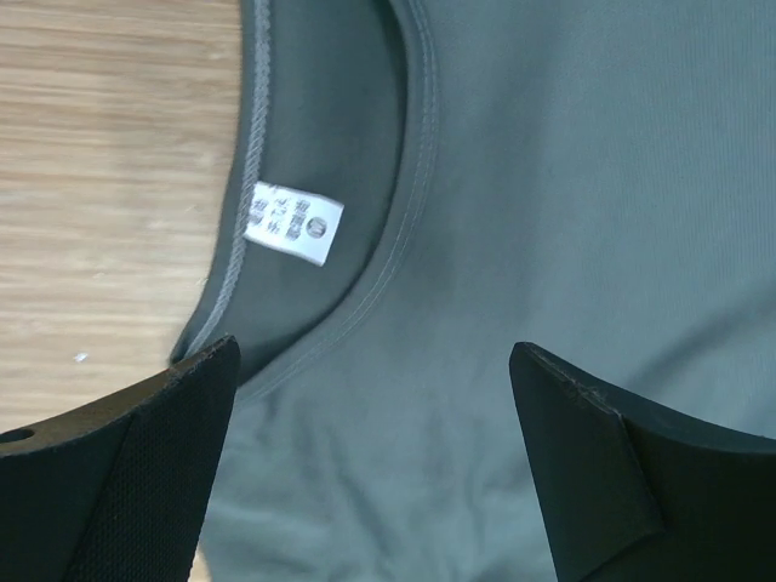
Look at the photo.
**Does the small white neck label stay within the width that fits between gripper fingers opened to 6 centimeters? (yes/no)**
yes

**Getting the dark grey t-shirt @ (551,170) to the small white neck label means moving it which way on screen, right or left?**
left

